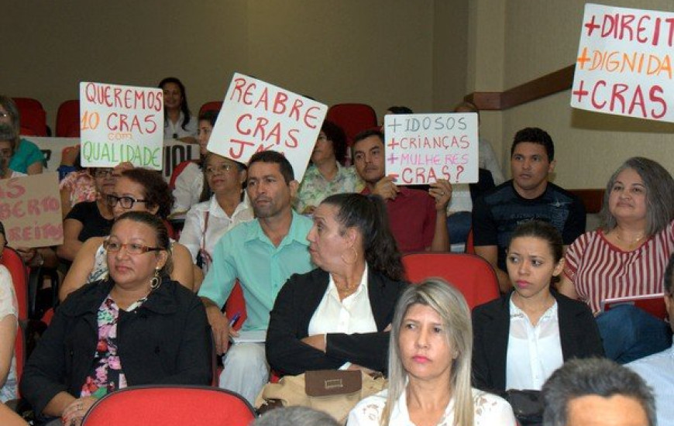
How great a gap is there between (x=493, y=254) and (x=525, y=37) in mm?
2908

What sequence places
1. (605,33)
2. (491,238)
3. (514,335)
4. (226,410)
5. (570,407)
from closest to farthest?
(570,407), (226,410), (514,335), (605,33), (491,238)

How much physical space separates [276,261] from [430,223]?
3.88 feet

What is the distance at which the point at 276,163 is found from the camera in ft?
14.6

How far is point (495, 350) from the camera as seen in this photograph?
3436 mm

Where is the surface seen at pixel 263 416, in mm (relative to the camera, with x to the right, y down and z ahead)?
(-137, 377, 1810)

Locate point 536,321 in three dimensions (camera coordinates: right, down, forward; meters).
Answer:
(0.72, 0.39, 3.53)

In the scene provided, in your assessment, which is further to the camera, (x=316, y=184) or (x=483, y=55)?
(x=483, y=55)

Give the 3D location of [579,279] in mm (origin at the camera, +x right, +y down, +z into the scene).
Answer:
(1029, 282, 4145)

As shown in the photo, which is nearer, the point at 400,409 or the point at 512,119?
the point at 400,409

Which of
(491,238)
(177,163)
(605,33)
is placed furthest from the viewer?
(177,163)

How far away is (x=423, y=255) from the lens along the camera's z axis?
4.04 metres

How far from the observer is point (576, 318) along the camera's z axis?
3473mm

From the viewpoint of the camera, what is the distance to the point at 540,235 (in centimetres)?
367

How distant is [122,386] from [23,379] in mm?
341

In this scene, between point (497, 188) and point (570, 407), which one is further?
point (497, 188)

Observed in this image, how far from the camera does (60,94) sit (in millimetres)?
10461

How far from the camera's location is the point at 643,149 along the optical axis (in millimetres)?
5031

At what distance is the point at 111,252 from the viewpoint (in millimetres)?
3637

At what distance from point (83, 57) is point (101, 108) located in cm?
556

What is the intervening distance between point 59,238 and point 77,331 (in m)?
1.38

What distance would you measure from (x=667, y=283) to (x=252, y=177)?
202 cm

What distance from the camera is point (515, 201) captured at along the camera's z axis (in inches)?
197
